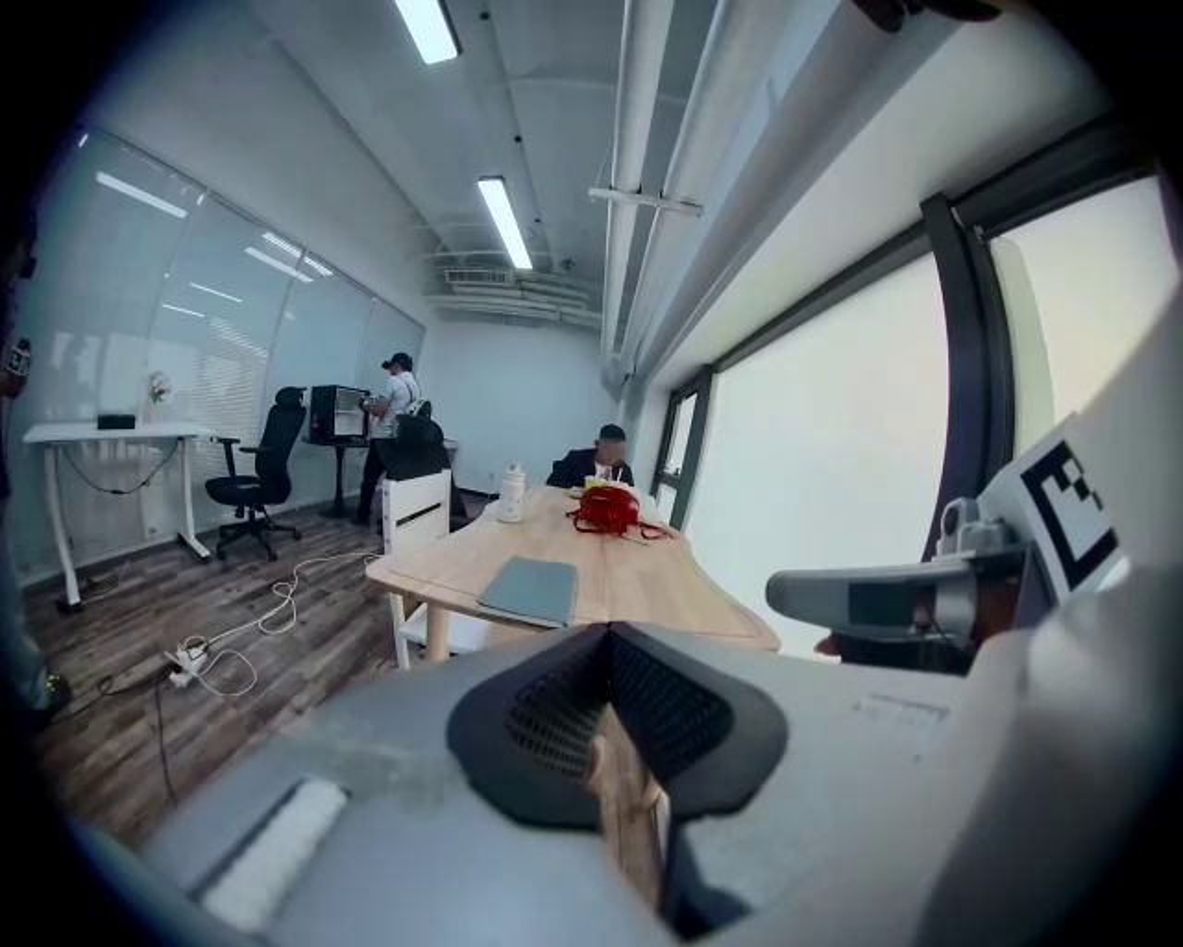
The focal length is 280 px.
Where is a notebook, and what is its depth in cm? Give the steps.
Pixel: (529, 589)
Edges: (489, 584), (573, 597)
Apparent span = sqrt((573 - 489)^2 + (597 - 584)^2) = 85 px
Real span ≈ 15.1 cm
Distance = focal length * real span / apparent span = 280 * 15.1 / 85 = 49.7 cm
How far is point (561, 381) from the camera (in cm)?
366.6
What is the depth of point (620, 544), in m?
0.86
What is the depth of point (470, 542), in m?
0.64
